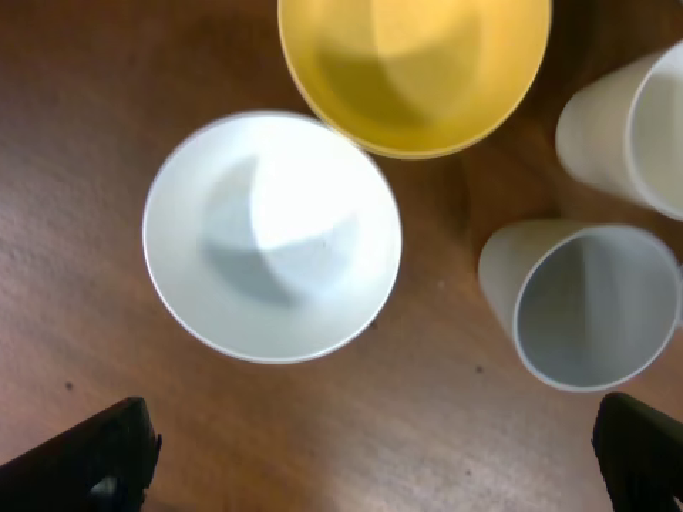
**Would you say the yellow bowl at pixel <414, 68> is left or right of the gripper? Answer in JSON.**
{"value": "right"}

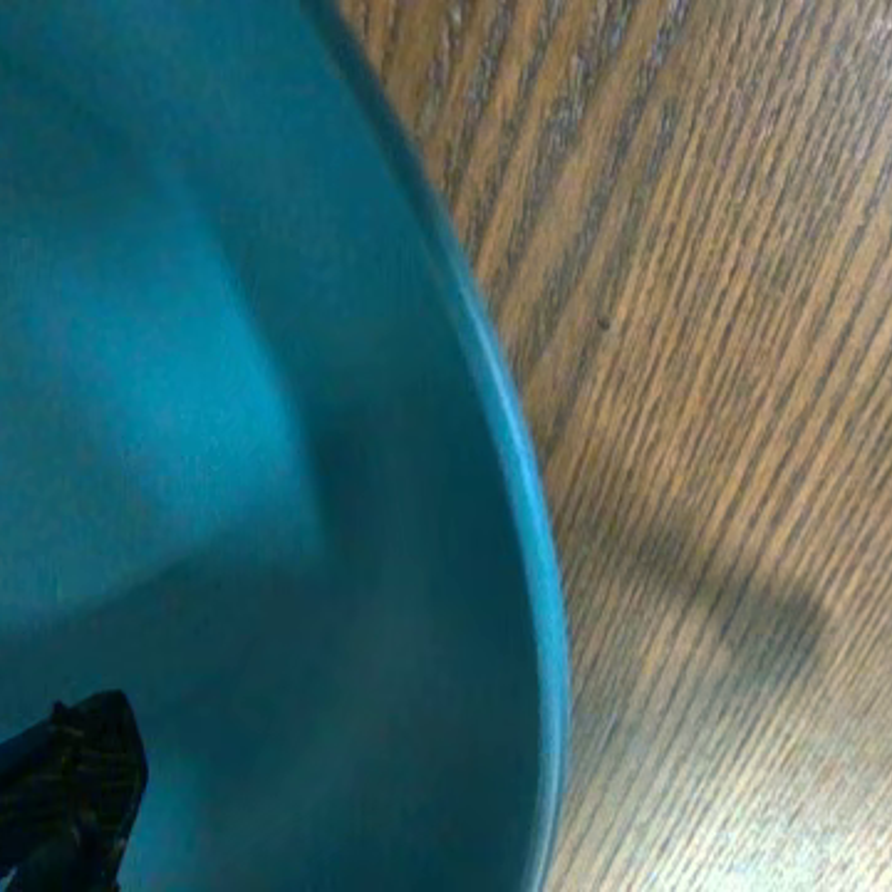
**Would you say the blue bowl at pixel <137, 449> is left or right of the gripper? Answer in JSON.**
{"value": "left"}

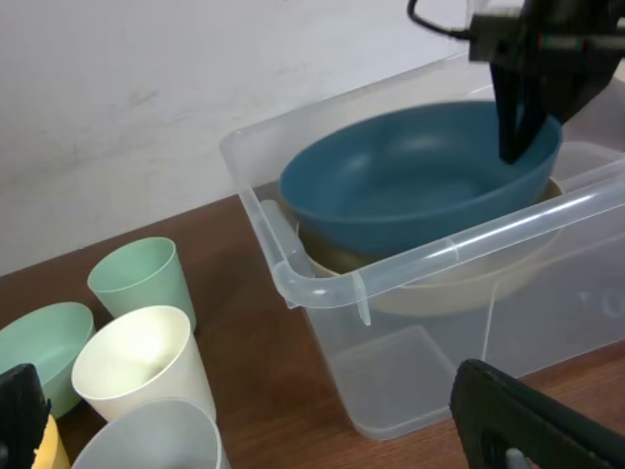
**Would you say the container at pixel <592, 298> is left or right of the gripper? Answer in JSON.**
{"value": "right"}

